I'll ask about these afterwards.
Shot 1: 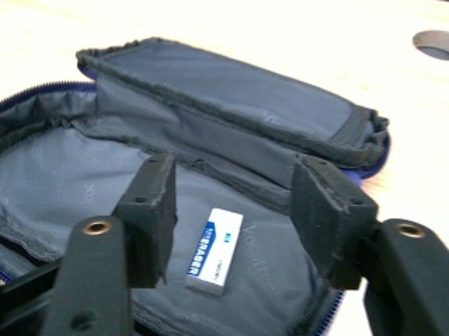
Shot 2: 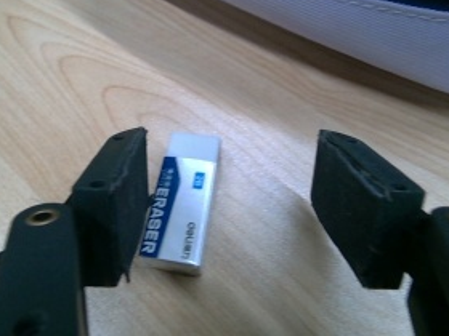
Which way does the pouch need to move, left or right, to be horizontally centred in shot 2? Left
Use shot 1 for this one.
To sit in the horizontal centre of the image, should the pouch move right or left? Right
